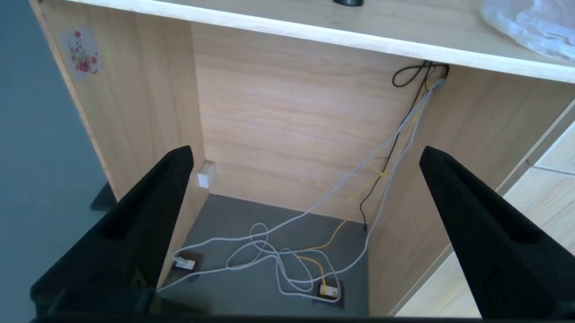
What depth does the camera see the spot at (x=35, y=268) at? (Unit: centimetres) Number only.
107.1
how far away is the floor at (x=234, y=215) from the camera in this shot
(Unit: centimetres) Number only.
127.8
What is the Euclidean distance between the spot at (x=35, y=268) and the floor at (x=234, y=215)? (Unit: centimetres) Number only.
72.4
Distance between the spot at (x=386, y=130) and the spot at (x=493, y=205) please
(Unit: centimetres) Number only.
95.2
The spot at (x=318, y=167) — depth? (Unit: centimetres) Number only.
115.1
